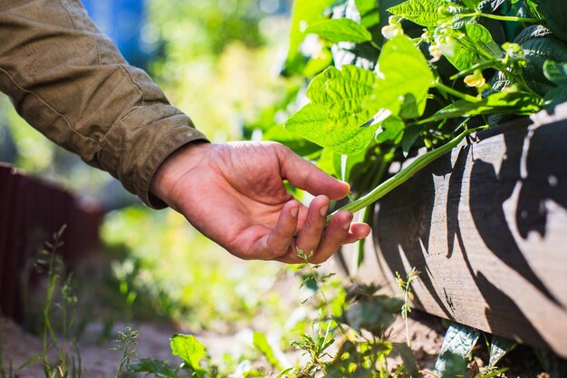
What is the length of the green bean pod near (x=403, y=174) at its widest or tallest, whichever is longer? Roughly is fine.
14 centimetres
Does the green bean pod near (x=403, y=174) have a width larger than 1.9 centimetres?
nope
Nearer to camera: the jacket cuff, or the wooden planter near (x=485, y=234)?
the wooden planter
